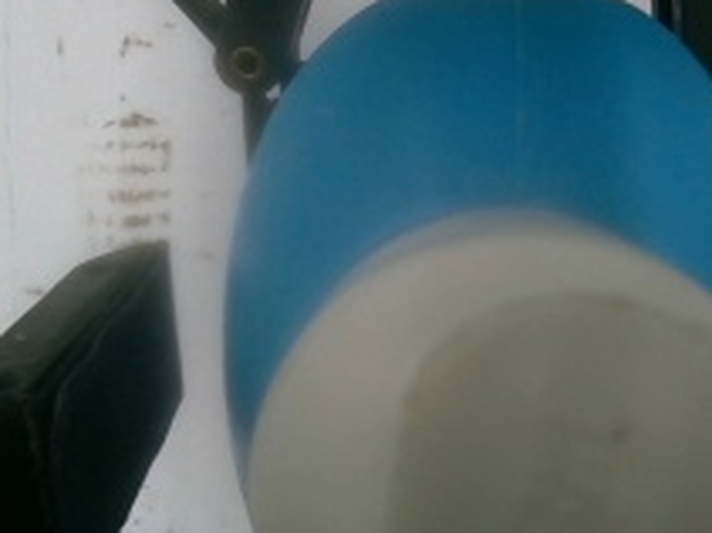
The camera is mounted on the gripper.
In this picture, how far from the camera is point (x=21, y=86)?
A. 949 millimetres
B. 332 millimetres
C. 669 millimetres
D. 471 millimetres
B.
For this image, determine the depth of point (x=38, y=89).
A. 218 millimetres
B. 94 millimetres
C. 143 millimetres
D. 331 millimetres
D.
From where this photo was taken, how far away is point (x=75, y=295)?
A. 92 millimetres
B. 318 millimetres
C. 171 millimetres
D. 49 millimetres
A.
Range to point (x=86, y=177)?
A. 688 millimetres
B. 335 millimetres
B.
depth of point (x=5, y=298)
A. 248 millimetres
B. 176 millimetres
C. 348 millimetres
D. 125 millimetres
C.
For this image, determine the depth of point (x=59, y=160).
A. 540 millimetres
B. 335 millimetres
C. 872 millimetres
B.
please estimate depth for point (x=65, y=224)
A. 216 millimetres
B. 339 millimetres
C. 88 millimetres
D. 138 millimetres
B.
